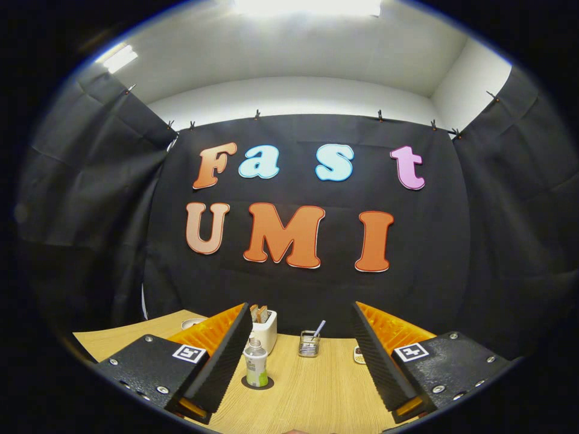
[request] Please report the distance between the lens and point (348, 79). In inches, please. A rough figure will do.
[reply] 60in
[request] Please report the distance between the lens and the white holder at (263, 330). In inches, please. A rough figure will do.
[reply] 20in
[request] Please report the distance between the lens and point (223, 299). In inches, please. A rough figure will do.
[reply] 33in
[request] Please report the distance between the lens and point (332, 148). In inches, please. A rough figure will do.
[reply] 37in
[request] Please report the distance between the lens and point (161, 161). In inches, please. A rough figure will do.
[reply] 47in
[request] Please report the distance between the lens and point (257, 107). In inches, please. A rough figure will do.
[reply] 54in
